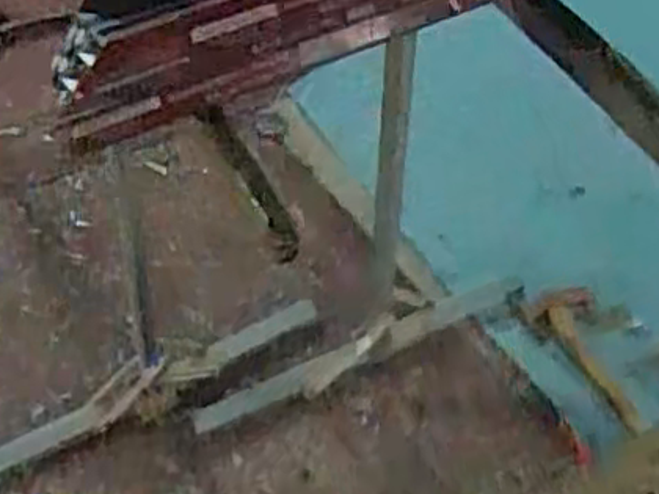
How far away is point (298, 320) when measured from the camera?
5.861 feet

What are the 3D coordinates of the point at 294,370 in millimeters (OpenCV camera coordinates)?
(-58, 201, 1724)

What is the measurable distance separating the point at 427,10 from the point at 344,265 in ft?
3.180

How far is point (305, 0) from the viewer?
779 millimetres

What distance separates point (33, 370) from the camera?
5.625 ft

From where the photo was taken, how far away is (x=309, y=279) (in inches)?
71.29

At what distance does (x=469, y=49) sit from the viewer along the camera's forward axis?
1.785 metres

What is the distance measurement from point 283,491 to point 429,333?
0.379 m

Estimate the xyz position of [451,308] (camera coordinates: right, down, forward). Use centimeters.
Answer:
(21.0, 10.3, 178.5)

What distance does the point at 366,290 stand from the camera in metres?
1.774

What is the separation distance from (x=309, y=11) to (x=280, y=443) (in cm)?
103.0

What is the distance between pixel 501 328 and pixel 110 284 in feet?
2.234

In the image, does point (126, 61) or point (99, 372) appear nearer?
point (126, 61)

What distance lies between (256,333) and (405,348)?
0.257 meters

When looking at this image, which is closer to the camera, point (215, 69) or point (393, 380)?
point (215, 69)

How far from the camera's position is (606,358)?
5.547 feet

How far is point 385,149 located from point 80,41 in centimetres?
86.2

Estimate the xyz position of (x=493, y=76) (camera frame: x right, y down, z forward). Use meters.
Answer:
(0.302, -0.315, 1.856)

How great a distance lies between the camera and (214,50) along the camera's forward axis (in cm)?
77.1

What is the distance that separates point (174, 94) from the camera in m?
0.789
